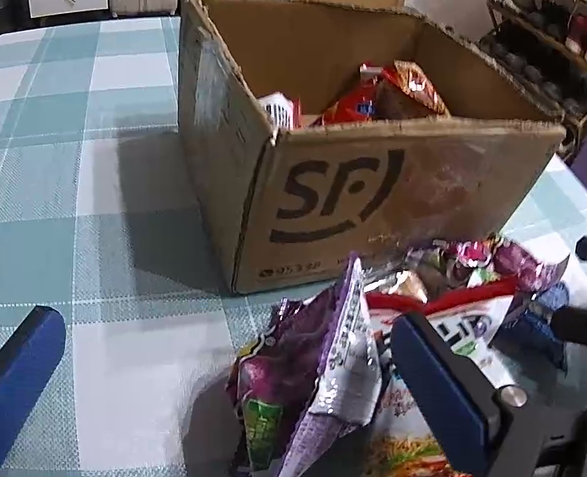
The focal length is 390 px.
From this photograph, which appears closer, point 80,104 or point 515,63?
point 80,104

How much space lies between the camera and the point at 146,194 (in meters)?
0.313

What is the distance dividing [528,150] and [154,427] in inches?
12.28

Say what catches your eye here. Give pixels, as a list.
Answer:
- purple packet [303,390]

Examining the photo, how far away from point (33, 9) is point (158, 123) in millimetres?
2182

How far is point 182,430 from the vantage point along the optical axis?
207mm

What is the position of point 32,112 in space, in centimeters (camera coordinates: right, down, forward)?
(-28.5, -13.5, 34.8)

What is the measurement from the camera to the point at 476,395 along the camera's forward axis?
8.0 cm

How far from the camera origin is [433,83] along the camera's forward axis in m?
0.381

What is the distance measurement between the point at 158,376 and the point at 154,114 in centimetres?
28.0

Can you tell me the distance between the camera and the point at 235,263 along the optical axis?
0.235 meters

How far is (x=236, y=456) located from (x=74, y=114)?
36.6cm

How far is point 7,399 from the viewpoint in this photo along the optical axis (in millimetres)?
66

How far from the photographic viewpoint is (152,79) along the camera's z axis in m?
0.429

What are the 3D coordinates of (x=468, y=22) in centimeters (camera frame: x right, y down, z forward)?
(143.4, -159.2, 250.0)

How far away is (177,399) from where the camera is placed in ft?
0.716

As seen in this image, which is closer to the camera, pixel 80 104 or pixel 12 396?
pixel 12 396

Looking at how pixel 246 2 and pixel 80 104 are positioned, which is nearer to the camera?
pixel 246 2
